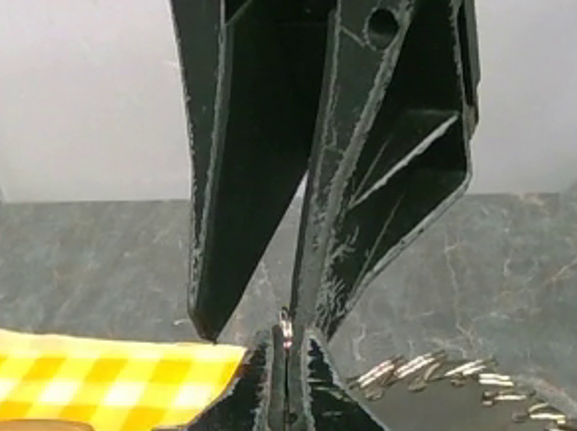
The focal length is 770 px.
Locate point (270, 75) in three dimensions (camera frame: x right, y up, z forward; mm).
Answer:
(-5, 39, 222)

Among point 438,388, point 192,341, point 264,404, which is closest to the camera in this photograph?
point 264,404

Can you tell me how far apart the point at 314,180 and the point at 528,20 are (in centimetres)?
57.9

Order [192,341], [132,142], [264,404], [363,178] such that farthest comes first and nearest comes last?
[132,142] → [192,341] → [363,178] → [264,404]

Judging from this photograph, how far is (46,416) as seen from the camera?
1.715 ft

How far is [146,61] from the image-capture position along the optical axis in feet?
2.73

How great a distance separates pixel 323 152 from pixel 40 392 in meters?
0.43

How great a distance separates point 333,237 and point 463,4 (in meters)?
0.07

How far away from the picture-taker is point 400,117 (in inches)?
8.50

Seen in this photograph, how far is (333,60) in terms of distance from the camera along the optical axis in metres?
0.19

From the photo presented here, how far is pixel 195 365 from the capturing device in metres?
0.55

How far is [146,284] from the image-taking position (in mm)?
682

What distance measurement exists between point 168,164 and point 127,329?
30.3cm

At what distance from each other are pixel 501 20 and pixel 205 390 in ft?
1.41

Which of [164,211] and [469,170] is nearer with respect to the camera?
[469,170]

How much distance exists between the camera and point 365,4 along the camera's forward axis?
184 mm

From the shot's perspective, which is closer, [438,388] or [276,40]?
[438,388]

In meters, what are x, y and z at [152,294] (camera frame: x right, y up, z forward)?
(-0.116, -0.068, 0.661)

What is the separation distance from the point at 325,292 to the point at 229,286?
34 mm

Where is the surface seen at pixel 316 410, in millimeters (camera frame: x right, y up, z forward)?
(4, -26, 102)

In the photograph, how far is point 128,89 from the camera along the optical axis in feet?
2.80

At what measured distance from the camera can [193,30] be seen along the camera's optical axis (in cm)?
20.7

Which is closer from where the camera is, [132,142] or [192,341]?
[192,341]
